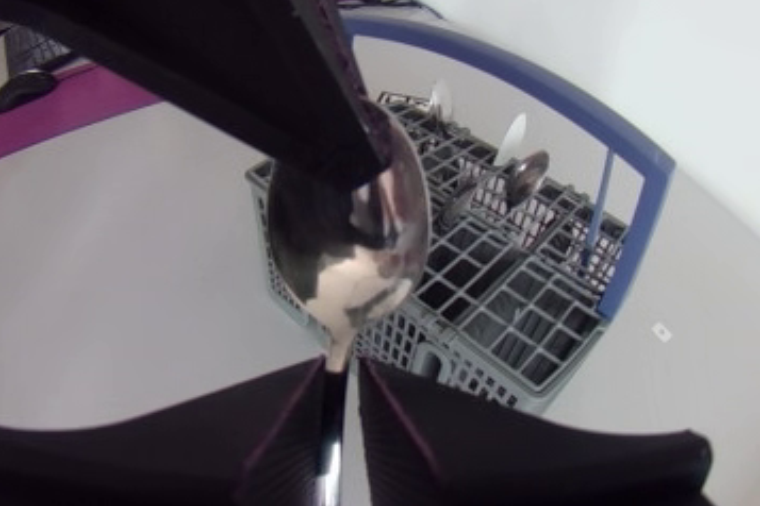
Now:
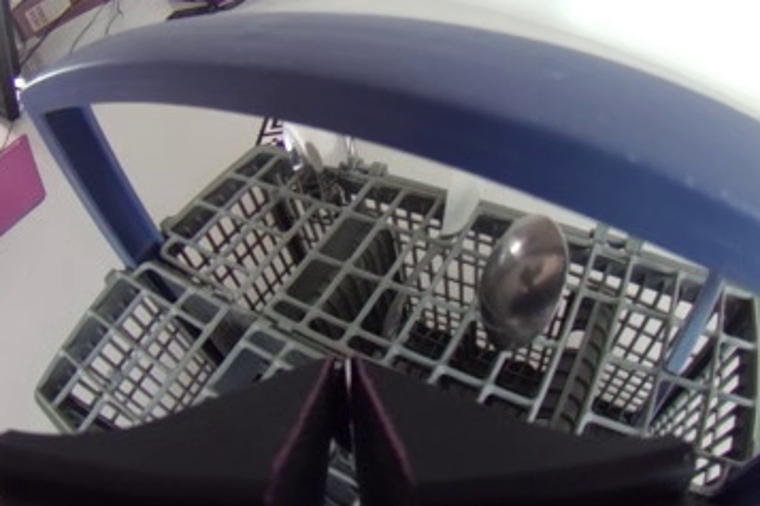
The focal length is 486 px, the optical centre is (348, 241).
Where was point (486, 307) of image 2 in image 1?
[505, 186]
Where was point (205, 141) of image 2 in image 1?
hidden
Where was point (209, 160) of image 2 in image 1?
hidden
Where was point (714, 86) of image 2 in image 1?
[694, 179]
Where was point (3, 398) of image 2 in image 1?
[110, 222]
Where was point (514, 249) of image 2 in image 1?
[523, 161]
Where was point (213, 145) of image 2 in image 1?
hidden
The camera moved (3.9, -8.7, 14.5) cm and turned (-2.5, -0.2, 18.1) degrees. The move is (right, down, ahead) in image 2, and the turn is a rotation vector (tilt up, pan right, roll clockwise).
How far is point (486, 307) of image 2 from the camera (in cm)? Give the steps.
Same point in image 1: (505, 186)
Lens distortion: small
Corrected for the turn = (505, 186) rotated by (2.5, 0.2, -18.1) degrees = (480, 118)
Disparity in y = 118 − 307 = -189 px
Pixels from centre = 118 − 241 = -123 px
Depth = (focal length × move down − pixels from centre × move ahead) / disparity = (486 × (-8.7) − (-123) × 14.5) / (-189) = (-4228.2 − (-1783.5)) / (-189) = -2444.7 / (-189) = 12.9 cm
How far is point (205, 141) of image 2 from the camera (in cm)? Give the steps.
Same point in image 1: hidden, so can't triangulate
Estimated depth ≈ 45.6 cm
